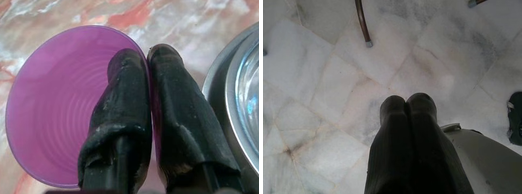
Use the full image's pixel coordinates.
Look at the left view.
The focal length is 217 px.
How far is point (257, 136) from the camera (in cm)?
13.9
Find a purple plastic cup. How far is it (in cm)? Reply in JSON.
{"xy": [57, 102], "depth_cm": 13.3}
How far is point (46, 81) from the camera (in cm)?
13.2
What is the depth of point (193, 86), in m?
0.070
